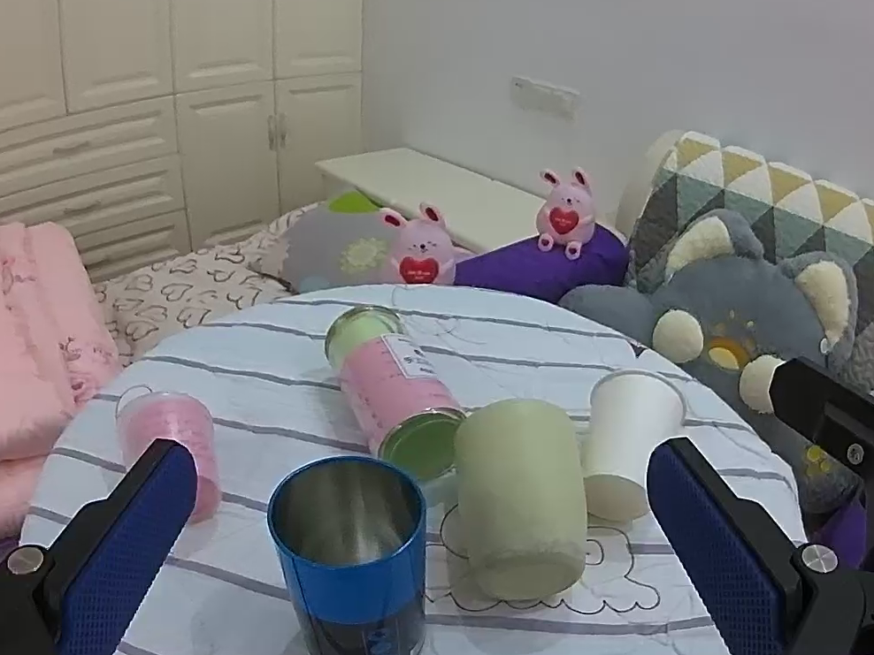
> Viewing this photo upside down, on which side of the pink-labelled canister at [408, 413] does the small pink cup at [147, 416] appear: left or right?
right
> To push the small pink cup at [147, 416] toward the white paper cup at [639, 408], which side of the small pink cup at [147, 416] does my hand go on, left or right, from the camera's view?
left
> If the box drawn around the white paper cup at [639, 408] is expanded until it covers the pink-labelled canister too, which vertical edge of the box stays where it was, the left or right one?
right
